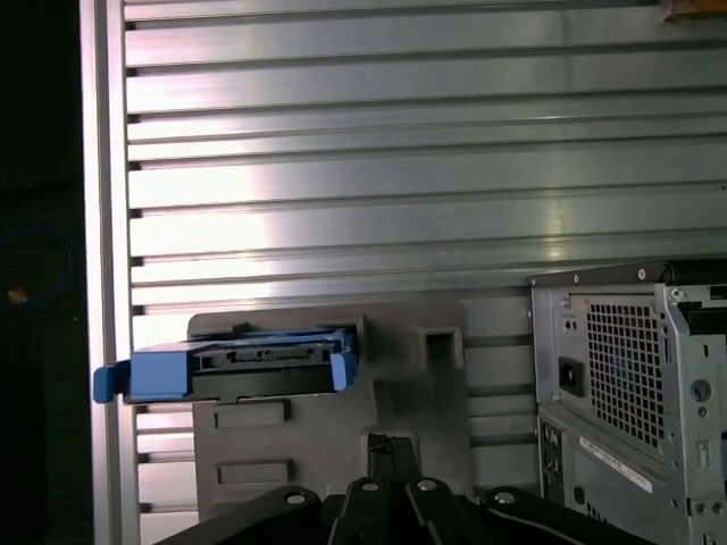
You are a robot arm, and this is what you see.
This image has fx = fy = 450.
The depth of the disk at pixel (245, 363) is 20.9 centimeters.
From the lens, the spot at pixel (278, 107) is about 37.2 centimeters away.
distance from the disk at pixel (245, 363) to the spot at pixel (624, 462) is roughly 20.2 centimeters
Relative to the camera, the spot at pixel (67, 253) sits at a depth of 118.8 centimeters.
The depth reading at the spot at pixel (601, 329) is 27.9 centimeters.
